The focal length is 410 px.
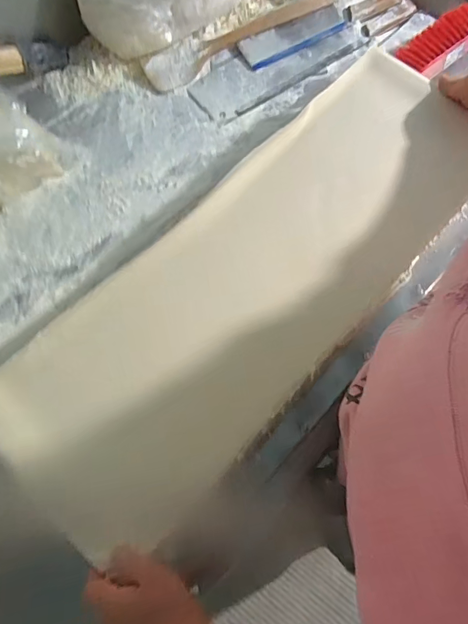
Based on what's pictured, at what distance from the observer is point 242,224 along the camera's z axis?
1.763ft

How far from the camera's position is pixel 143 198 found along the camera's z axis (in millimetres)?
686

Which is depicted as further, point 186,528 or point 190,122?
point 190,122

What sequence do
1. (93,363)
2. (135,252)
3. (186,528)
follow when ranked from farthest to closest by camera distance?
(135,252) → (93,363) → (186,528)

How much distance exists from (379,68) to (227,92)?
0.286 meters

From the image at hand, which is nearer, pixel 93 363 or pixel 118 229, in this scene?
pixel 93 363

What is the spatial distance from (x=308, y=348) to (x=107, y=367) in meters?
0.230

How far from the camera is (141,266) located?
0.517 metres

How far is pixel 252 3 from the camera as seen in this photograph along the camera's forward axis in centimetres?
82.7

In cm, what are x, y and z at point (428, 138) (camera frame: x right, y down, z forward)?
(28.0, -24.6, 56.1)

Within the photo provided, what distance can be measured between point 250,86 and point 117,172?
28.7 cm

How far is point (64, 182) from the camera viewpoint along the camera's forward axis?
0.711 metres

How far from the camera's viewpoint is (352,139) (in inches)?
22.41

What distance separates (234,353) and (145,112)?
50.7 centimetres

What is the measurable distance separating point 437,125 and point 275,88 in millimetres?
318

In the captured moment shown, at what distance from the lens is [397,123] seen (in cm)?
56.8

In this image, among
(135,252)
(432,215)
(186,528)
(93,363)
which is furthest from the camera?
(135,252)

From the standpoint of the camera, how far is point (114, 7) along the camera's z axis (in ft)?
2.334

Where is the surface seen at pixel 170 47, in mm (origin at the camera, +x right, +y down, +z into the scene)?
(-108, -482, 785)

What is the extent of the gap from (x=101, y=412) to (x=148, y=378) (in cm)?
5.9

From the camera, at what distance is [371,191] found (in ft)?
1.808

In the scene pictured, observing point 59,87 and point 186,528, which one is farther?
point 59,87

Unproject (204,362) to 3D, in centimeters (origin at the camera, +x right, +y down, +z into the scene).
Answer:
(-3.1, 6.0, 48.3)
